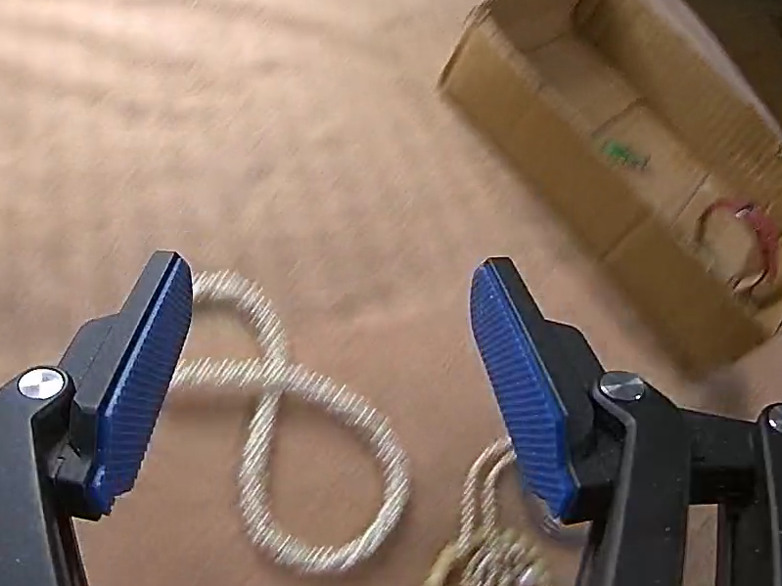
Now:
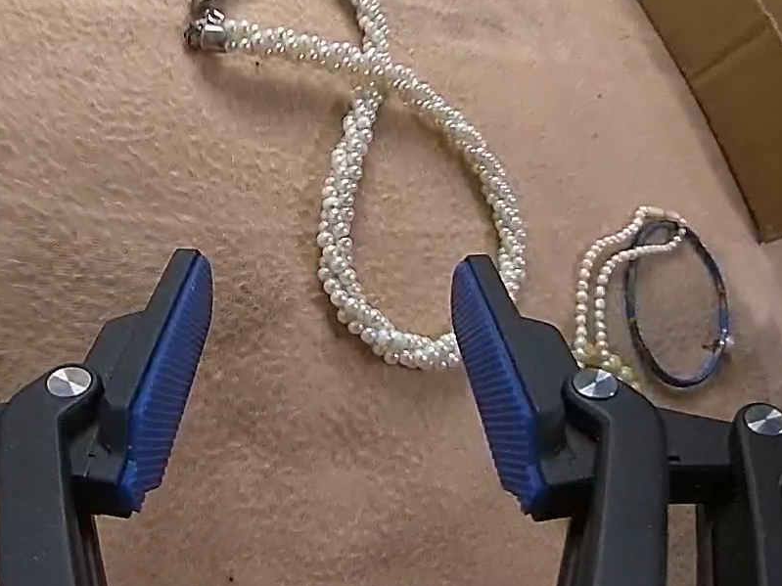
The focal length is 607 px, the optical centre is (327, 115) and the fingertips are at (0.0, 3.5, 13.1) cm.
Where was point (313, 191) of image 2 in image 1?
[232, 471]
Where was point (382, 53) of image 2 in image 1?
[279, 357]
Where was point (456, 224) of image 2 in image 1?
[350, 473]
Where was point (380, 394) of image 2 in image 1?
out of view
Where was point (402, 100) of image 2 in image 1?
[298, 395]
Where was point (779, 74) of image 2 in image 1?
[668, 253]
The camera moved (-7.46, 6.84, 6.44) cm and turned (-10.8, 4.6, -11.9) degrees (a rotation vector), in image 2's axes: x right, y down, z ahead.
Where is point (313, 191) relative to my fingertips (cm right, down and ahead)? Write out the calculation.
Same point in image 1: (232, 471)
Lens distortion: too large to triangulate
Depth by eye ≈ 16.6 cm
Right of the camera = (x - centre x) · depth / focal length = (313 - 327) · 16.6 / 607 = -0.4 cm
Down from the camera = (y - centre y) · depth / focal length = (191 - 115) · 16.6 / 607 = 2.1 cm
Offset = (right, down, depth) - fingertips = (-0.4, 2.1, 16.6) - (0.0, 3.5, 13.1) = (-0.4, -1.4, 3.5) cm
Between the fingers? no
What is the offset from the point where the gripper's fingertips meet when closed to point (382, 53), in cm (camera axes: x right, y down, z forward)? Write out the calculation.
Same point in image 1: (279, 357)
Lens distortion: small
Without the rotation = (279, 357) rotated by (10.8, -4.6, 11.9) degrees = (198, 216)
Disparity in x = 198 - 382 = -184 px
Pixels from centre = 198 - 327 = -129 px
Depth = (focal length · move right - pixels from centre · move ahead) / disparity = (607 · (-7.46) - (-129) · 6.44) / (-184) = (-4528.22 - (-830.76)) / (-184) = -3697.46 / (-184) = 20.1 cm
Right of the camera = (x - centre x) · depth / focal length = (382 - 327) · 20.1 / 607 = 1.8 cm
Down from the camera = (y - centre y) · depth / focal length = (53 - 115) · 20.1 / 607 = -2.1 cm
Offset = (right, down, depth) - fingertips = (1.8, -2.1, 20.1) - (0.0, 3.5, 13.1) = (1.8, -5.6, 7.0) cm
Between the fingers? no
